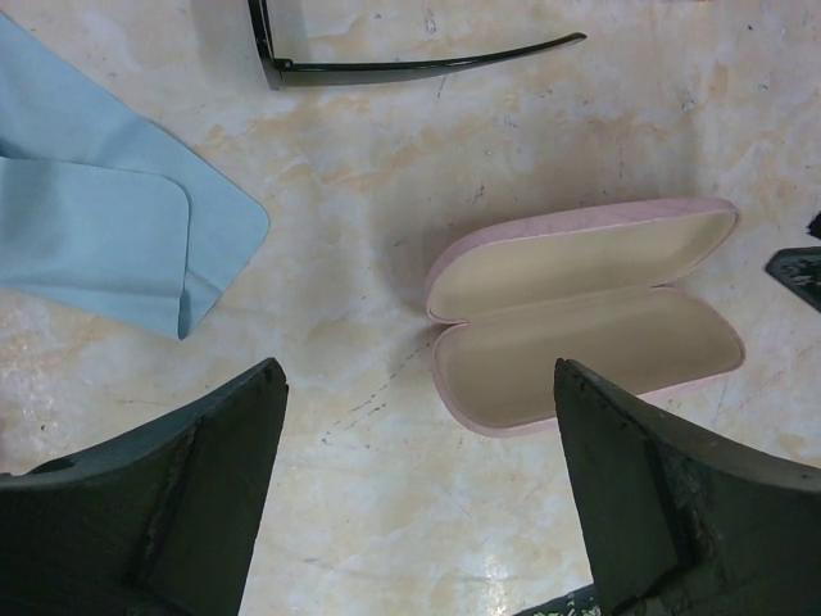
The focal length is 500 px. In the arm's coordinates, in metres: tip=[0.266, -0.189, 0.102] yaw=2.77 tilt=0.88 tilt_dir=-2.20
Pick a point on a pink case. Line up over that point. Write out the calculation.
Pink case: pixel (531, 291)
Spot straight below the gripper: (366, 343)
Error right in the image ≈ 0.087 m
Error up in the image ≈ 0.023 m
Image right, in the arm's axes = (cos(yaw), sin(yaw)) = (cos(2.77), sin(2.77)) = (-0.932, 0.363)
Image up, in the arm's axes = (-sin(yaw), cos(yaw)) = (-0.363, -0.932)
Move = error right × image right + error up × image up = 0.087 × (-0.932, 0.363) + 0.023 × (-0.363, -0.932) = (-0.089, 0.010) m
Goal = tip + move = (0.266, -0.189) + (-0.089, 0.010) = (0.177, -0.179) m
Length of the move = √((-0.089)² + 0.010²) = 0.090 m
Already lined up (within 0.02 m)? 0.090 ≥ 0.02, so no
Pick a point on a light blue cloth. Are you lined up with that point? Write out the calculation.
Light blue cloth: pixel (98, 240)
Spot straight below the gripper: (366, 343)
Error right in the image ≈ -0.108 m
Error up in the image ≈ 0.045 m
Image right, in the arm's axes = (cos(yaw), sin(yaw)) = (cos(2.77), sin(2.77)) = (-0.932, 0.363)
Image up, in the arm's axes = (-sin(yaw), cos(yaw)) = (-0.363, -0.932)
Move = error right × image right + error up × image up = -0.108 × (-0.932, 0.363) + 0.045 × (-0.363, -0.932) = (0.084, -0.081) m
Goal = tip + move = (0.266, -0.189) + (0.084, -0.081) = (0.350, -0.270) m
Length of the move = √(0.084² + (-0.081)²) = 0.117 m
Lined up (within 0.02 m)? 0.117 ≥ 0.02, so no
